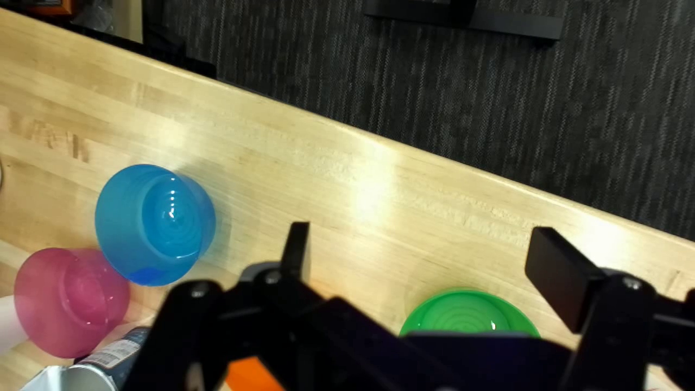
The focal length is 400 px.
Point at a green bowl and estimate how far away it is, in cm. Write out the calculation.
Location: (467, 315)
Opposite edges: (412, 312), (523, 313)
Size in pixels = sqrt((523 - 412)^2 + (313 - 312)^2) = 111 px
Actual size ≈ 9.7 cm
Depth = focal length * actual size / size in pixels = 400 * 9.7 / 111 = 35.0 cm
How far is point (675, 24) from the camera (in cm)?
98.9
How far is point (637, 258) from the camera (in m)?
0.34
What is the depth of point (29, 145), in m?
0.46
